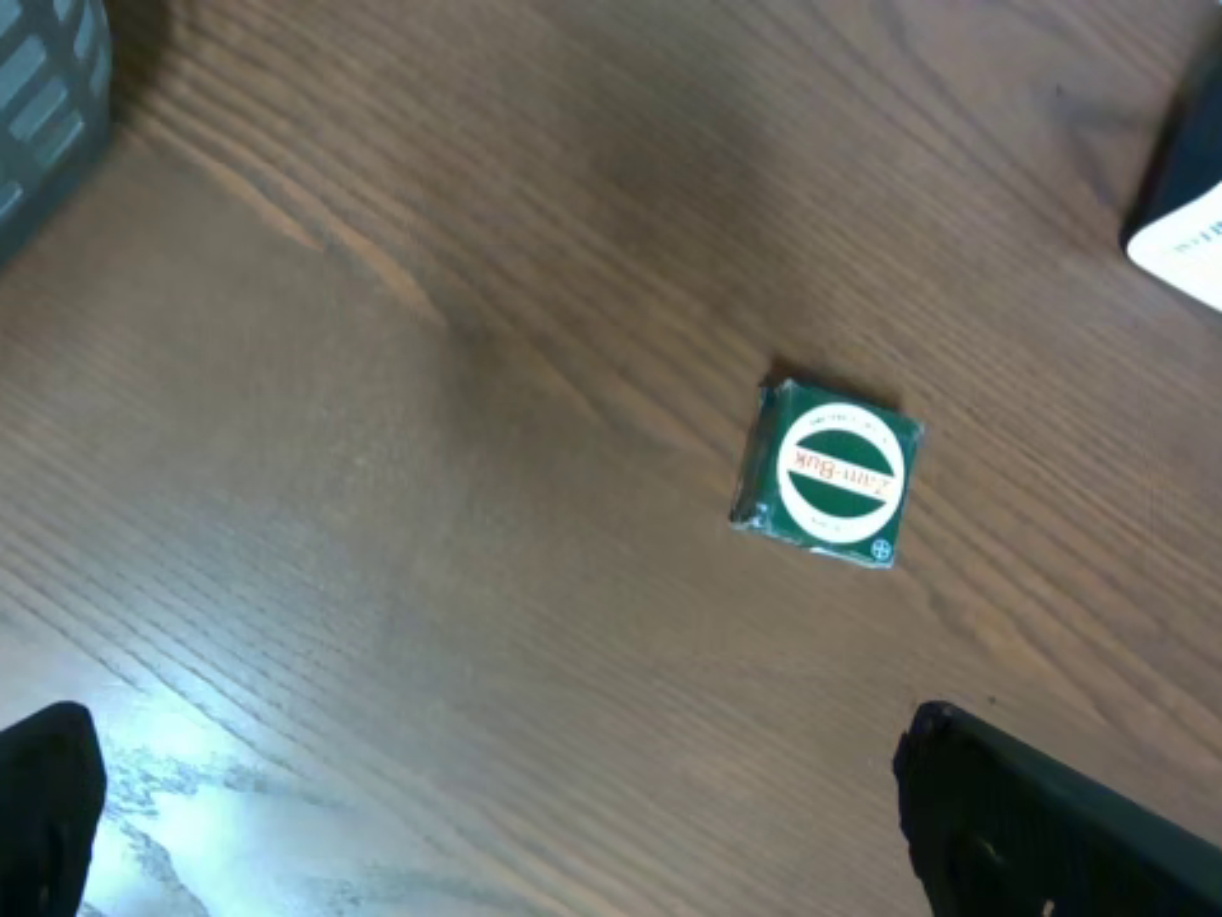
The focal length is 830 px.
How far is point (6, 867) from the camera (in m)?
0.08
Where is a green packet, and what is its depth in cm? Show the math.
Pixel: (833, 447)
Endpoints: (746, 452), (904, 493)
Size in pixels = √((904 − 746)² + (493 − 452)²) = 163 px
Actual size ≈ 6.4 cm
Distance = focal length × actual size ÷ size in pixels = 830 × 6.4 ÷ 163 = 32.6 cm
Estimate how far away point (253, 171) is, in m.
0.34
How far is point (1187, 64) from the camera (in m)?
0.41
